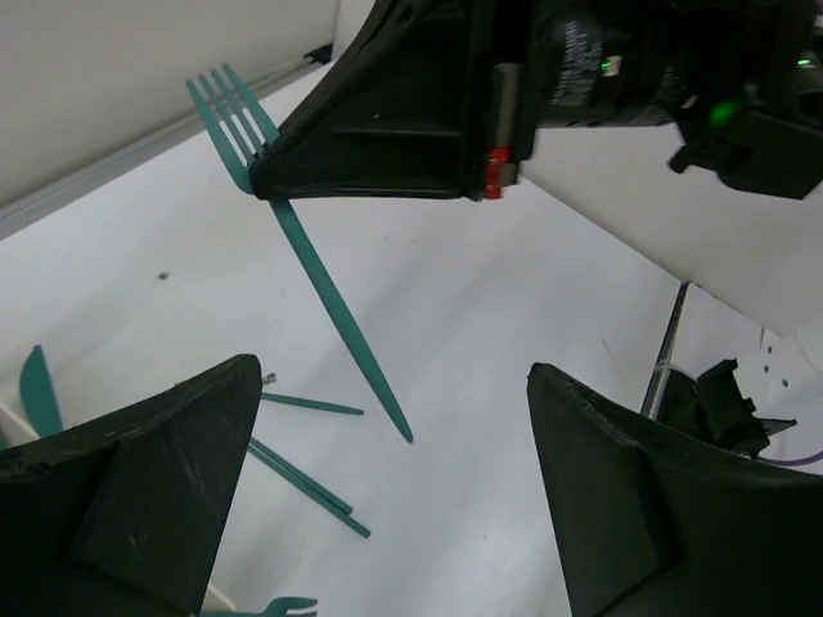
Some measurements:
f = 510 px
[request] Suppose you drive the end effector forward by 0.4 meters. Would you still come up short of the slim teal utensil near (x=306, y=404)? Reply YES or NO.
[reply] NO.
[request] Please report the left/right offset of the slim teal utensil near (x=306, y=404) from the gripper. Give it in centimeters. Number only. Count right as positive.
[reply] -10.3
